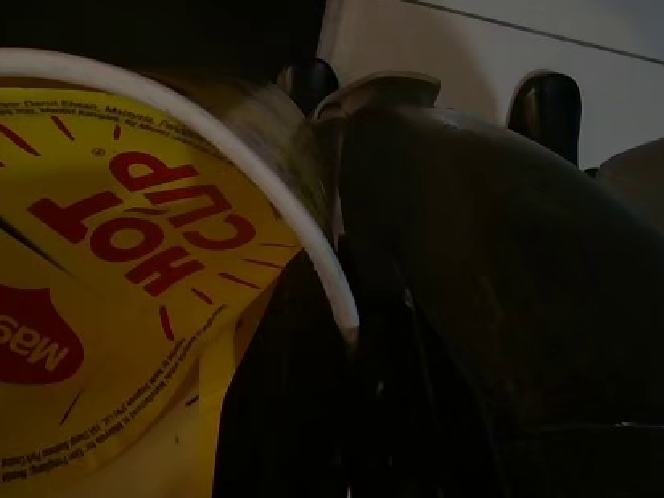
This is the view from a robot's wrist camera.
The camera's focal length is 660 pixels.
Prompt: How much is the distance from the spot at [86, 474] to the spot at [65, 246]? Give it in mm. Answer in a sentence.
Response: I'd say 42 millimeters.

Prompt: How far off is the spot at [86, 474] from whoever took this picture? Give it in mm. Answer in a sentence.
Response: The camera is 120 millimeters from the spot at [86, 474].

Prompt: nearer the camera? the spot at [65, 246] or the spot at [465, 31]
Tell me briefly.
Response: Going with the spot at [65, 246].

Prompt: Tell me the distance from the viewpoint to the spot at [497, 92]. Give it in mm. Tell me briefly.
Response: Roughly 631 millimeters.

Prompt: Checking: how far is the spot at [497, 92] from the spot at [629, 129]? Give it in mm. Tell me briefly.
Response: ~143 millimeters

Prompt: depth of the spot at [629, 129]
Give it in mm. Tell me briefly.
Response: 659 millimeters, roughly.

